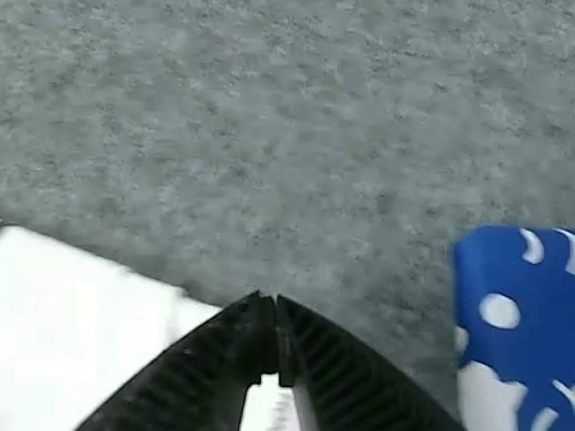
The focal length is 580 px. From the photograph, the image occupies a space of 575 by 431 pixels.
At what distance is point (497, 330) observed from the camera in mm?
164

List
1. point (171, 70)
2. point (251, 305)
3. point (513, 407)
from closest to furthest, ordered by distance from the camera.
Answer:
point (251, 305)
point (513, 407)
point (171, 70)

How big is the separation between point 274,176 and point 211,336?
0.299 ft

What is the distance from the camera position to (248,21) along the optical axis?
21.8 centimetres

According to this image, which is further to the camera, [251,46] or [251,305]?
[251,46]

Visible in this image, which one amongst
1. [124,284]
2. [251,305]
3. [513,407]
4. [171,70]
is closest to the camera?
[251,305]

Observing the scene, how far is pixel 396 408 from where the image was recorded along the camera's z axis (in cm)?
9.7

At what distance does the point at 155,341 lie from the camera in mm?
180

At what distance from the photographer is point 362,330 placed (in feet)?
0.61

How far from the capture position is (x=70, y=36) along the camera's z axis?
8.24 inches

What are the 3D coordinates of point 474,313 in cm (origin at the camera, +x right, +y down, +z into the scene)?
(5.4, 2.8, 16.6)

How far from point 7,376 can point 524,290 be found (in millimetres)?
154

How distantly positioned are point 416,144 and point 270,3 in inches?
2.98

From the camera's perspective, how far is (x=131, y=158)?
198mm

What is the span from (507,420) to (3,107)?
184mm

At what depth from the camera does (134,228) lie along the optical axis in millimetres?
191

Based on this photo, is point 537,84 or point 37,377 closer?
point 37,377

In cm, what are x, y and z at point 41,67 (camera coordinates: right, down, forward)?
(-8.3, -5.0, 20.5)

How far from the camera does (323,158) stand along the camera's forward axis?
203 mm

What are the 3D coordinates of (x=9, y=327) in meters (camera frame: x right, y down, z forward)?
(-0.083, 0.034, 0.179)

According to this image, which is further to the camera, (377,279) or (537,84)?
(537,84)

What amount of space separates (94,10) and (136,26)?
0.051 feet

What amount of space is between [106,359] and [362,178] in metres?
0.10
